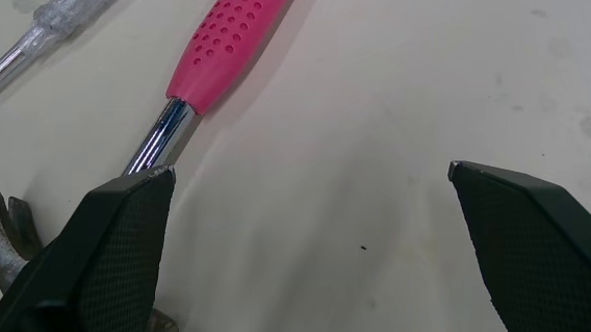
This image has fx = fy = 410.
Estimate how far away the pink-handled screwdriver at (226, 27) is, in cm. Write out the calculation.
Physical size ≈ 2.1 cm
Opposite edges: (207, 15), (257, 48)
Size in the image = √((257 - 207)² + (48 - 15)²) = 60 px
Distance from the camera = focal length × physical size / size in the image = 410 × 2.1 / 60 = 14.3 cm
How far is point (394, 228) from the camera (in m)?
0.121
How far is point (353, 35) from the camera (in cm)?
14.8
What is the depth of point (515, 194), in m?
0.075
